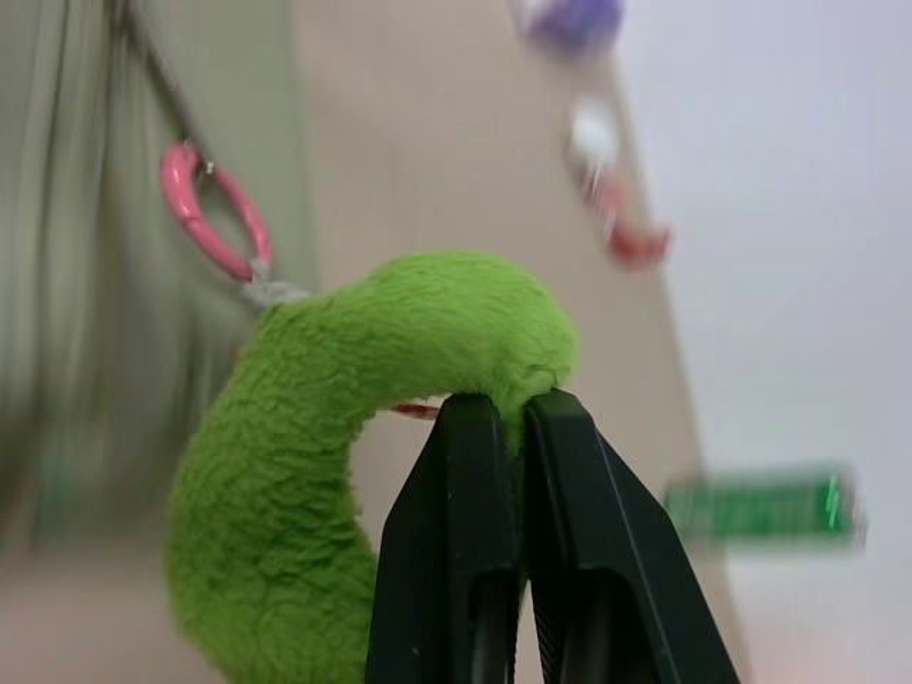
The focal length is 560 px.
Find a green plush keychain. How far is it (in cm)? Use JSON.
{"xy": [271, 556], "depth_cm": 8.4}
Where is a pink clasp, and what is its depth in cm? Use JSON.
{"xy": [181, 163], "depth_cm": 23.2}
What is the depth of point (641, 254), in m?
0.564
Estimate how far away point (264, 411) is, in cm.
8.8
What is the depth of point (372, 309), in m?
0.093
